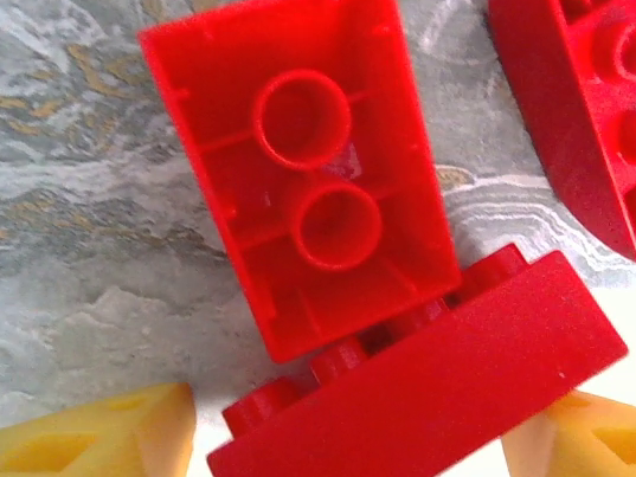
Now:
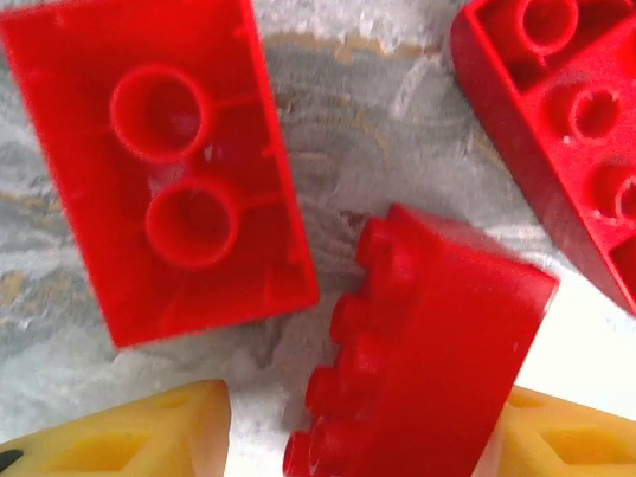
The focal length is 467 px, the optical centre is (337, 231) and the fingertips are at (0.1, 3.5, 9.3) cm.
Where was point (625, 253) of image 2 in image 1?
out of view
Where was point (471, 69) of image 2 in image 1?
[514, 1]
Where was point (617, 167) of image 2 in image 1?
out of view
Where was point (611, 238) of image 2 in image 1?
[629, 181]
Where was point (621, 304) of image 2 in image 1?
[618, 249]
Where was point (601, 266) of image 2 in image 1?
[609, 211]
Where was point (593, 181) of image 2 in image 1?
[619, 123]
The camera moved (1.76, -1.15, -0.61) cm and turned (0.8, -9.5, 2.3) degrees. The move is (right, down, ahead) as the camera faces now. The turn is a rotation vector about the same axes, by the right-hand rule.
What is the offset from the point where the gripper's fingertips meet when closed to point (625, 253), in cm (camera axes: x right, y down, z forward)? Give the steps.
Match in image 1: out of view, so can't triangulate
Depth ≈ 8.3 cm
Right of the camera = (x − centre x) × depth / focal length = (625 − 337) × 8.3 / 467 = 5.1 cm
Down from the camera = (y − centre y) × depth / focal length = (253 − 231) × 8.3 / 467 = 0.4 cm
From the fingertips = (right, down, depth) − fingertips = (5.1, 0.4, 8.3) − (0.1, 3.5, 9.3) = (5.0, -3.1, -1.0) cm
Between the fingers? no
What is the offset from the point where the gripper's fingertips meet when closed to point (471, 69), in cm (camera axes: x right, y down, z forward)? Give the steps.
Match in image 1: (514, 1)
Lens distortion: small
Without the rotation = (514, 1) rotated by (-0.8, 9.5, -2.3) degrees = (597, -18)
Shift in x = 597 − 471 = 126 px
Pixels from centre = 597 − 337 = 260 px
Depth = (focal length × move right − pixels from centre × move ahead) / shift = (467 × 1.76 − 260 × (-0.61)) / 126 = (821.92 − (-158.6)) / 126 = 980.52 / 126 = 7.8 cm
Right of the camera = (x − centre x) × depth / focal length = (471 − 337) × 7.8 / 467 = 2.2 cm
Down from the camera = (y − centre y) × depth / focal length = (69 − 231) × 7.8 / 467 = -2.7 cm
From the fingertips = (right, down, depth) − fingertips = (2.2, -2.7, 7.8) − (0.1, 3.5, 9.3) = (2.1, -6.2, -1.5) cm
Between the fingers? no
